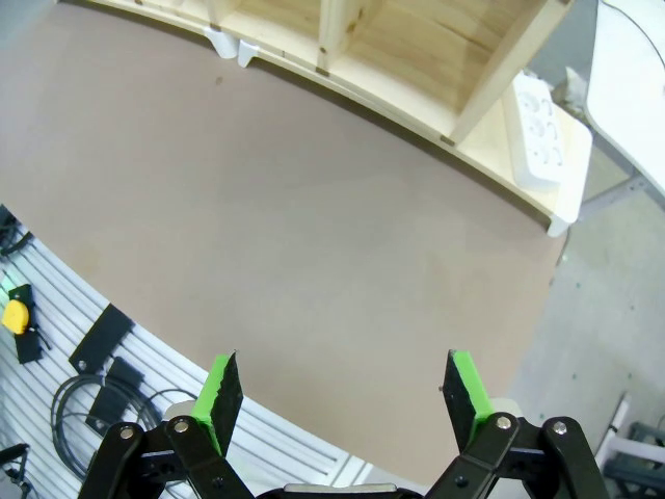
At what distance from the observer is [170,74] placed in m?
0.52

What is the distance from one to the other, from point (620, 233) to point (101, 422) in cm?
217.4

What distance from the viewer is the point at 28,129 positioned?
0.48 metres

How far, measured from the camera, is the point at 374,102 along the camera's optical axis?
0.47 metres

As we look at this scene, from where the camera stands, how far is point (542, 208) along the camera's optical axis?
1.550 feet

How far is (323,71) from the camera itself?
1.516 feet

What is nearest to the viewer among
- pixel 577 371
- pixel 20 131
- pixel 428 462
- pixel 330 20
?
pixel 330 20

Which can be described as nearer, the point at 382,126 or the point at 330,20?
the point at 330,20

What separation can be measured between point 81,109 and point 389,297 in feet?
1.89

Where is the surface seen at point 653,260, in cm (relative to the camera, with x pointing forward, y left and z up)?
(152.7, -175.4, -1.5)

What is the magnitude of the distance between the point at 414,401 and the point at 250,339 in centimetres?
22.3

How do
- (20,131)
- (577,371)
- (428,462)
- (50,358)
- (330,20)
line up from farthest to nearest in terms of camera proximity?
(577,371), (50,358), (20,131), (428,462), (330,20)

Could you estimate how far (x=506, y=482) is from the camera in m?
1.26

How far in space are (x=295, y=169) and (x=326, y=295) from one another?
175 millimetres

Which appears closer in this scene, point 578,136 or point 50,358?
point 578,136

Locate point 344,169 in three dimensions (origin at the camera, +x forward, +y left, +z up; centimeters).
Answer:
(50.8, -1.5, 12.0)

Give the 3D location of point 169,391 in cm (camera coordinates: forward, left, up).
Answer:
(55.7, 27.1, -22.2)

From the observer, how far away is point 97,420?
52.5cm

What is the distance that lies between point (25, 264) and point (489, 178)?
0.86m

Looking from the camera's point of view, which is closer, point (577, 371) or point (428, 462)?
point (428, 462)

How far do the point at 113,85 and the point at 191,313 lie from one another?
1.334 ft

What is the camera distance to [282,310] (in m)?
0.46

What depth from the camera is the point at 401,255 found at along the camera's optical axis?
0.49m
